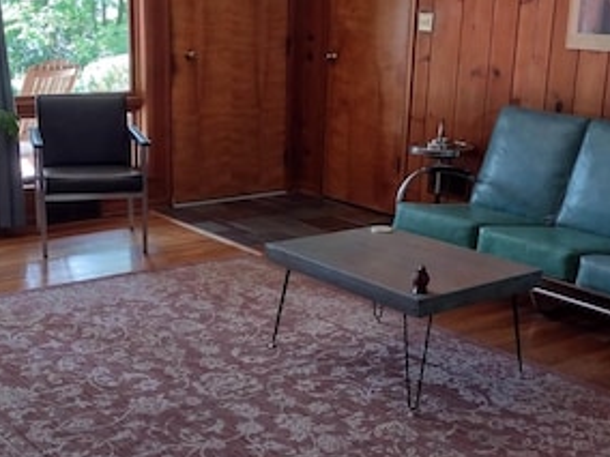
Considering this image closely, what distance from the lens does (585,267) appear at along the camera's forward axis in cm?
399

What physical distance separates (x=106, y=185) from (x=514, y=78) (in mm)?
2260

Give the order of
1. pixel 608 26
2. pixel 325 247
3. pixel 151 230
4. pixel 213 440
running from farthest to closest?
pixel 151 230 > pixel 608 26 > pixel 325 247 > pixel 213 440

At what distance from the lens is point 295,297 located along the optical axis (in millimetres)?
4549

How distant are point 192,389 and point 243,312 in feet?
2.90

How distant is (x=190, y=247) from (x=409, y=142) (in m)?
1.56

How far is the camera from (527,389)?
359 centimetres

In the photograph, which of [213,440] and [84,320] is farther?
[84,320]

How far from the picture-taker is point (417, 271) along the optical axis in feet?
11.3

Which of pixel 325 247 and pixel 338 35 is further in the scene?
pixel 338 35

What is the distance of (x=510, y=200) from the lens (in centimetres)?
491

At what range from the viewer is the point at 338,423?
10.6ft

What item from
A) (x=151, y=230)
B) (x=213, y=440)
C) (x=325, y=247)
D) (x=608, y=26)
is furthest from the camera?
(x=151, y=230)

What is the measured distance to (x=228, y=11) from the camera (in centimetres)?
637

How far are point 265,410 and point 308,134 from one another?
146 inches

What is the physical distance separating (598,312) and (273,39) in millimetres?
3256

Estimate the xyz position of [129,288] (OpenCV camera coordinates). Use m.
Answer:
(-0.83, 0.29, 4.60)

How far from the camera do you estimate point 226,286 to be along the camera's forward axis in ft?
15.3

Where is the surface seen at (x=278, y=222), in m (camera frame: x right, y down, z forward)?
(-0.17, -0.04, 6.02)

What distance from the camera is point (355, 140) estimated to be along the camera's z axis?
6.41 meters

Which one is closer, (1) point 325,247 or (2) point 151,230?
(1) point 325,247

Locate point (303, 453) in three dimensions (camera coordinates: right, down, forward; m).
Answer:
(0.00, 0.71, 3.02)

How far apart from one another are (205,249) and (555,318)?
195 cm
